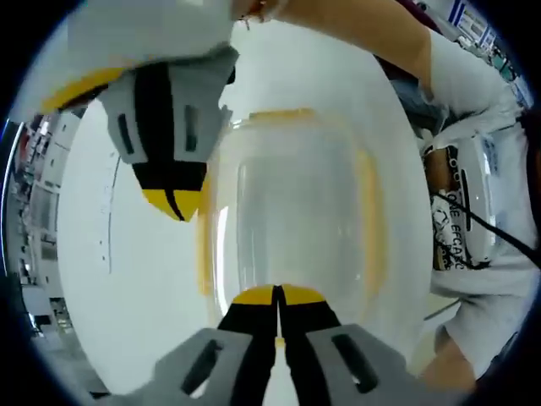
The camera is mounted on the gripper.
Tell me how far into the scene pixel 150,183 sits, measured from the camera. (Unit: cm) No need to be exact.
10 centimetres
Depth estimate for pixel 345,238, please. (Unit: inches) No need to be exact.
8 inches
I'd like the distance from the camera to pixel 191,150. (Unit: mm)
93 millimetres
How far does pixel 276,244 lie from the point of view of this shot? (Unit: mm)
206 millimetres
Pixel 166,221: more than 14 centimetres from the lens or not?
Yep
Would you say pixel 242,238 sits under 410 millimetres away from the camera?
Yep
